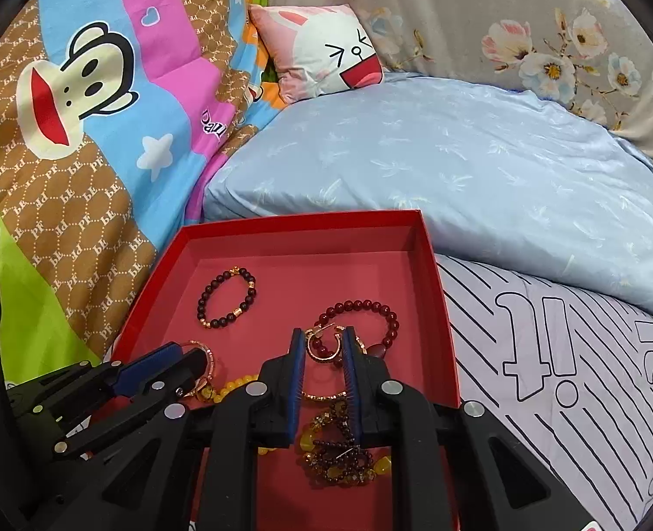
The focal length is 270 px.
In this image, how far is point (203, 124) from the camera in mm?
340

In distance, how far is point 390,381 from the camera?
7.4 centimetres

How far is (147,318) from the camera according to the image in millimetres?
198

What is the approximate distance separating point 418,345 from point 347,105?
21.17 inches

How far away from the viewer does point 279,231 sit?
0.248m

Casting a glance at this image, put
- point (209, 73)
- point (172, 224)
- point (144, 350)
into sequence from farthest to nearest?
point (209, 73) → point (172, 224) → point (144, 350)

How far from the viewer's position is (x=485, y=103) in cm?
51.8

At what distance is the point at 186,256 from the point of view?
262mm

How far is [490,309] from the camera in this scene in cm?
19.3

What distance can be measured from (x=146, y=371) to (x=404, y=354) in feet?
0.561

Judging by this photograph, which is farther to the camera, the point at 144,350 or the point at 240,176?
the point at 240,176

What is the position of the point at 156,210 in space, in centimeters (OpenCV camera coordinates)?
(-20.9, -6.9, 27.9)

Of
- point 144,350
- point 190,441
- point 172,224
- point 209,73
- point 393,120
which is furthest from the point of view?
point 393,120

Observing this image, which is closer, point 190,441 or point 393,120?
point 190,441

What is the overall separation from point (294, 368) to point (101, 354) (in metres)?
0.272

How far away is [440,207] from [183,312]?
0.270 metres

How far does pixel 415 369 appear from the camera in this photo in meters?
0.171

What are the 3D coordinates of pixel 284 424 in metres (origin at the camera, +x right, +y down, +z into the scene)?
(-0.012, 0.045, 0.067)

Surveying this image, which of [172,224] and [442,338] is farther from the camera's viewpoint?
[172,224]

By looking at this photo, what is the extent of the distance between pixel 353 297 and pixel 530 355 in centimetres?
15.9

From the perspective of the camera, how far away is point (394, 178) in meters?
0.279

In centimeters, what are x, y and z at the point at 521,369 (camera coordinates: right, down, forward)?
(14.7, 7.7, 15.3)

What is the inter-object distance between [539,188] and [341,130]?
1.022 ft
